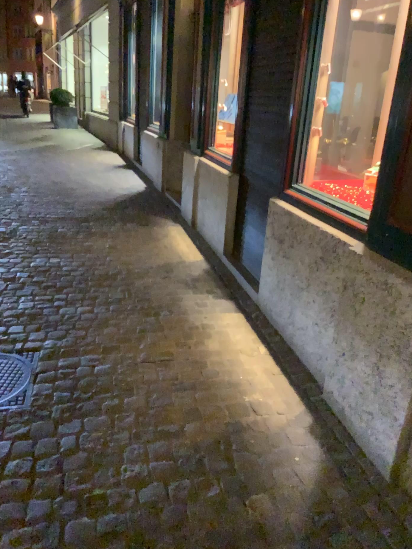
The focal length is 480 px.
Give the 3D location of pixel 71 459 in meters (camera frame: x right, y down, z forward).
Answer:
(-0.52, 0.72, 1.85)

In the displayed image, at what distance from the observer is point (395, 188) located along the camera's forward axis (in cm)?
183

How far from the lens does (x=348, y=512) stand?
1687 millimetres

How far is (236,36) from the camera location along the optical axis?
374 centimetres

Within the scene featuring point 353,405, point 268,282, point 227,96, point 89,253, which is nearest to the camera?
point 353,405

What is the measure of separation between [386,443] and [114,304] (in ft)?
6.31

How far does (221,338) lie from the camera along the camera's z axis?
283 cm

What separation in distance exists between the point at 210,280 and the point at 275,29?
178 centimetres

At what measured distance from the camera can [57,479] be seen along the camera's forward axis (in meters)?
1.76

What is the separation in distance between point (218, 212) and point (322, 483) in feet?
9.11

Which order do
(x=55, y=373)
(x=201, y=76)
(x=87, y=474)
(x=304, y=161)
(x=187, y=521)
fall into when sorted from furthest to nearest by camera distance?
(x=201, y=76), (x=304, y=161), (x=55, y=373), (x=87, y=474), (x=187, y=521)

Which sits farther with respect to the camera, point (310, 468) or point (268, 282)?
point (268, 282)

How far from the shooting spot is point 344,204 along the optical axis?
93.3 inches

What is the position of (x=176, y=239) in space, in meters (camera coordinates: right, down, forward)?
(-0.28, -0.33, 4.59)

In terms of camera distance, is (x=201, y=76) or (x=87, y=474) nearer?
(x=87, y=474)

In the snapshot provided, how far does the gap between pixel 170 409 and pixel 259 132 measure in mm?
2177

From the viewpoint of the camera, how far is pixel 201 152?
4.82 meters

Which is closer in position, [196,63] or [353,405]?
[353,405]

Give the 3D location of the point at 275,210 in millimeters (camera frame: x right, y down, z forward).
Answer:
(429, -395, 2954)

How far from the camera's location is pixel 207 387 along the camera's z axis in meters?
2.35

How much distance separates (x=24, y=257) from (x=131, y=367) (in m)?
1.89

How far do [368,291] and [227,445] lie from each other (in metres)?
0.85

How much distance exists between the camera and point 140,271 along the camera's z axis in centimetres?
376
